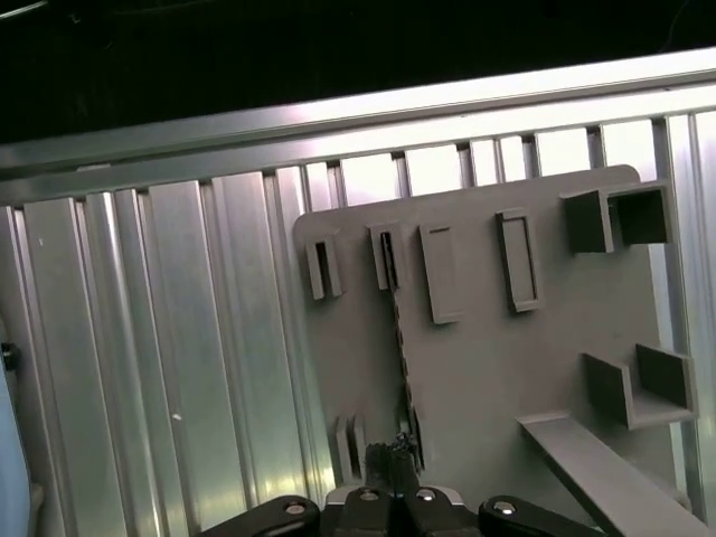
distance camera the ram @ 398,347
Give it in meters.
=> The depth is 0.262 meters.
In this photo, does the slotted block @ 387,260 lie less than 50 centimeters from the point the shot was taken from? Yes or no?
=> yes
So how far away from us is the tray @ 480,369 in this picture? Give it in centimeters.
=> 26.6 centimeters from the camera.
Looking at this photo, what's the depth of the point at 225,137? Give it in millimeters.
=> Somewhere near 265 millimeters.
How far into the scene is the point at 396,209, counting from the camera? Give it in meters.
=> It's roughly 0.262 meters from the lens.
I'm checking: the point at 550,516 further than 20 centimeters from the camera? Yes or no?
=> no
